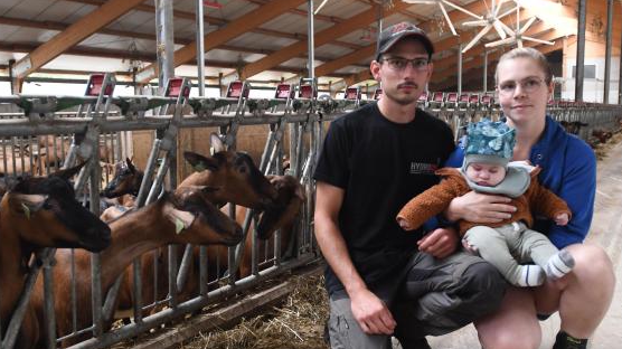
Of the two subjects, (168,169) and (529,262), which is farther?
(168,169)

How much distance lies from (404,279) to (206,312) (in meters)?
1.29

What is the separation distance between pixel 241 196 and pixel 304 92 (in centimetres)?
121

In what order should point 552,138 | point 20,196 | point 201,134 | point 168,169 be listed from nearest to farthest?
point 20,196
point 552,138
point 168,169
point 201,134

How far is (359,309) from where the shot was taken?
217 cm

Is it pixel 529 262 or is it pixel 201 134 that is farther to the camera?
pixel 201 134

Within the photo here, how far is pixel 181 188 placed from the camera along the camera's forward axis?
2.74 m

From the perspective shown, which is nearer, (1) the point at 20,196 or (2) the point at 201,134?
(1) the point at 20,196

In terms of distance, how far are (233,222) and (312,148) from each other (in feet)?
5.43

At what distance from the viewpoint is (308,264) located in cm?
421

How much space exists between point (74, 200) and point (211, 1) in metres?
14.0

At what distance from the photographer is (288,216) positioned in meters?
3.68

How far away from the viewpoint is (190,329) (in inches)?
117

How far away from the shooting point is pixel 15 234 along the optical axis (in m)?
2.22

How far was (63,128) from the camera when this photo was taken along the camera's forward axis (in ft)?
7.76

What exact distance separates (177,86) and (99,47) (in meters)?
15.1

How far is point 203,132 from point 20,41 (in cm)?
1108

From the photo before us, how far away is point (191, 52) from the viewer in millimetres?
18129

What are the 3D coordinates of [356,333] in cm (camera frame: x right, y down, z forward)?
(17, 59, 221)

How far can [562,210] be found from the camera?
7.50ft

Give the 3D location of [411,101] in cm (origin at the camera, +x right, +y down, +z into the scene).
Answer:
(40, -29, 241)

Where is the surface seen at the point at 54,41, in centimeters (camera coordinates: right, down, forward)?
(-625, -323, 1459)

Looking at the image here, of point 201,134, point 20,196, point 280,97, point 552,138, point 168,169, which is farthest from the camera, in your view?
point 201,134
